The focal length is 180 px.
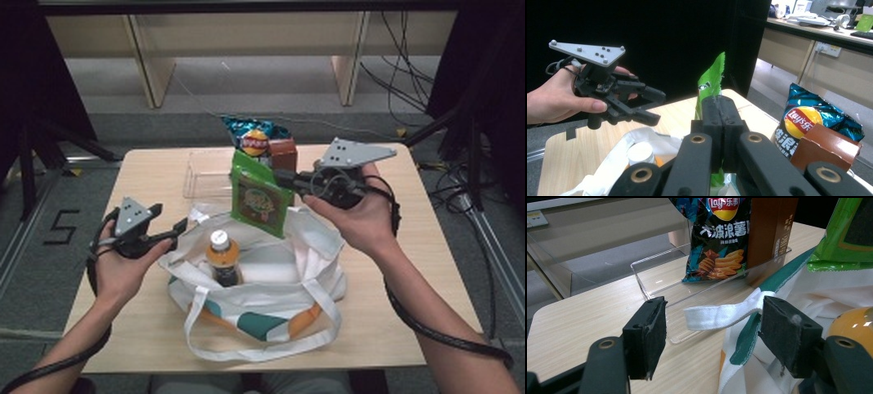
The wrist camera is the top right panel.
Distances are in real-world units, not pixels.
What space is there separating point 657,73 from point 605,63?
3.781ft

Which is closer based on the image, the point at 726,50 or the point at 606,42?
the point at 606,42

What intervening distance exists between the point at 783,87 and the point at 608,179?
7.017ft

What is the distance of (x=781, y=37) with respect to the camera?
1.62 meters

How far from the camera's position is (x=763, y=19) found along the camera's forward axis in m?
1.24

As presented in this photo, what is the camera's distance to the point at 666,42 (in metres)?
1.29

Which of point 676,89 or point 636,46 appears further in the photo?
point 676,89

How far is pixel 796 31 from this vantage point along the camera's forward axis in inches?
40.83

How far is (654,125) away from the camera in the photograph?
29.5cm

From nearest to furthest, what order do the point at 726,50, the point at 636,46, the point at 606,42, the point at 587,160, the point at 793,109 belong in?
the point at 793,109
the point at 587,160
the point at 606,42
the point at 636,46
the point at 726,50

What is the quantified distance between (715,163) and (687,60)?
1.41 meters

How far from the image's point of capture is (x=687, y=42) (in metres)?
1.37

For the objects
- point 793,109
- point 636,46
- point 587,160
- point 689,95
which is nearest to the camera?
point 793,109

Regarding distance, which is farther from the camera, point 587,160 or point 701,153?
point 587,160

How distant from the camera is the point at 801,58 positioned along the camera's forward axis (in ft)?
4.97

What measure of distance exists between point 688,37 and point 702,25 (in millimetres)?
142

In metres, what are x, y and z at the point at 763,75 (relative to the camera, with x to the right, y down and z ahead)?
(0.838, -0.297, 2.313)

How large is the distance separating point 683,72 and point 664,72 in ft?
0.54

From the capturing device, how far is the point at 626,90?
0.32 meters

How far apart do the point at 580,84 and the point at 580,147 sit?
24.0cm

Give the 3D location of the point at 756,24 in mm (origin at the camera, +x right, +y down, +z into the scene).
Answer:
(407, -530, 1264)

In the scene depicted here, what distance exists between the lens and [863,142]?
1.39 metres

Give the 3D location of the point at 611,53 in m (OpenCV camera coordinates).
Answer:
(-0.133, -0.068, 0.266)
